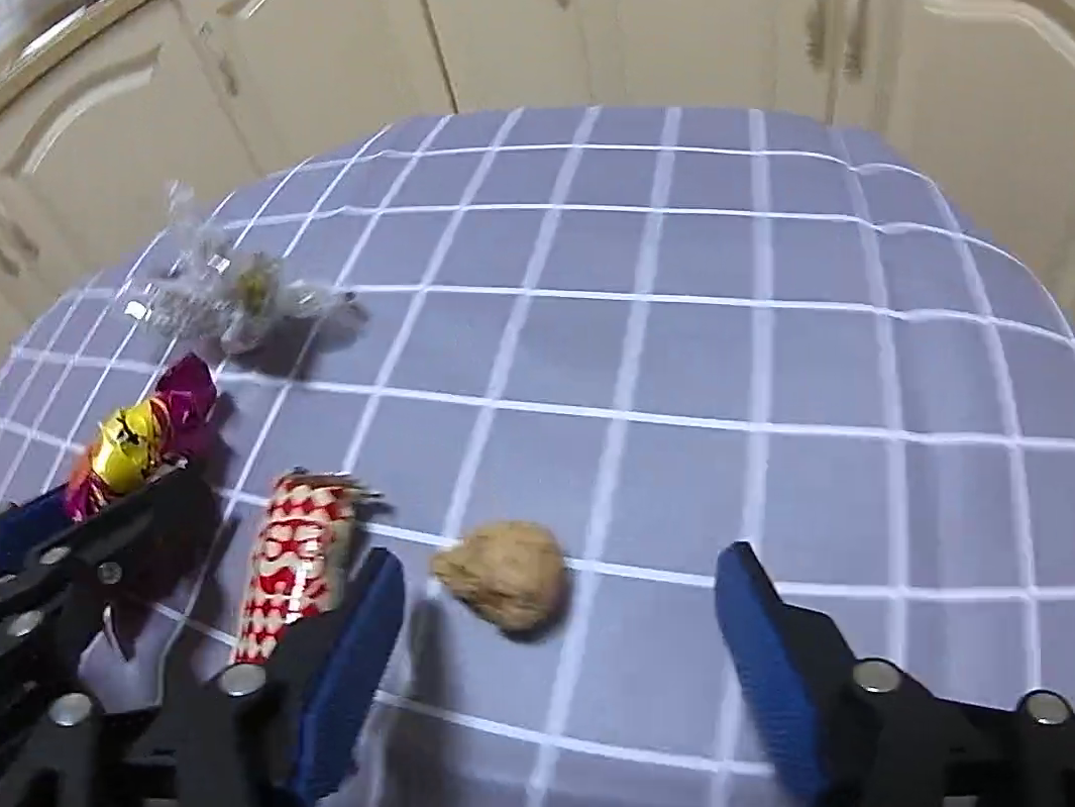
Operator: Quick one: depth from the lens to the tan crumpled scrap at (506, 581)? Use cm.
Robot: 11.5
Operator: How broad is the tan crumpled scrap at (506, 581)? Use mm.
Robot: 22
